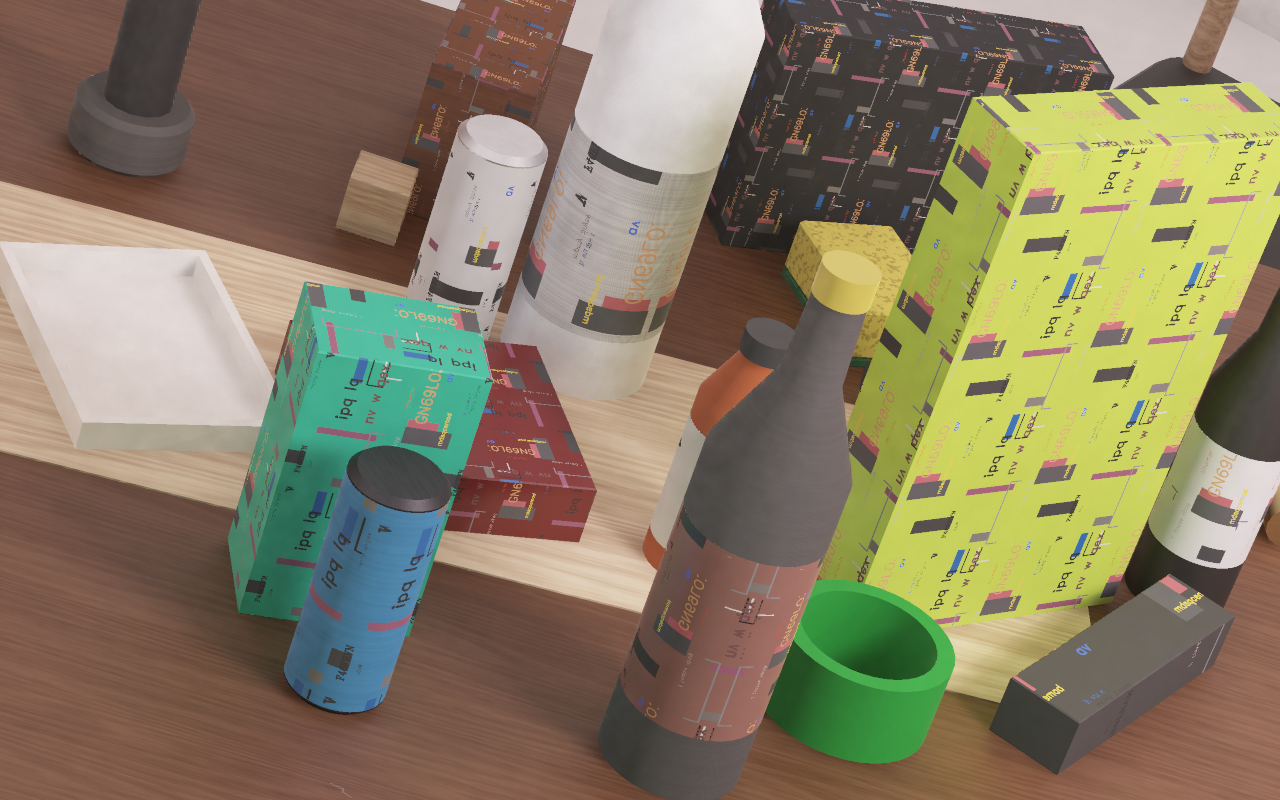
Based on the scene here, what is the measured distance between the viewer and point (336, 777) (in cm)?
210.7

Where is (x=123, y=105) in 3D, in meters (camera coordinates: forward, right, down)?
(2.522, -0.303, -0.173)

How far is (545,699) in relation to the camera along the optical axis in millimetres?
2214

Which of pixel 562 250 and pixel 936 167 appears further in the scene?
pixel 936 167

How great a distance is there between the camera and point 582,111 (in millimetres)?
2408

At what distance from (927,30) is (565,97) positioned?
0.263 m

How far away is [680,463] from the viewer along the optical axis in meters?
2.319

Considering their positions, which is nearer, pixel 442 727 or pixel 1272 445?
pixel 442 727

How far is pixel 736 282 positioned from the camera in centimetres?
264.3

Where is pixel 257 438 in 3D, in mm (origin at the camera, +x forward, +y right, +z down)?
(2218, -197, 20)

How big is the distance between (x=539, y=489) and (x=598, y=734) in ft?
0.560

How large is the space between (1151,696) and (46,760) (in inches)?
25.36

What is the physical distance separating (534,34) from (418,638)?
0.519 m

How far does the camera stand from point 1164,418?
2.375 metres

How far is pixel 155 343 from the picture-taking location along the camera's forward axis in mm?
2381

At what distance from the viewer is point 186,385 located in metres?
2.355

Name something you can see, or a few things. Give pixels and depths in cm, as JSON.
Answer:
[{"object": "tray", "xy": [138, 346], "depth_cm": 237.4}]

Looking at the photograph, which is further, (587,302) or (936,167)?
(936,167)
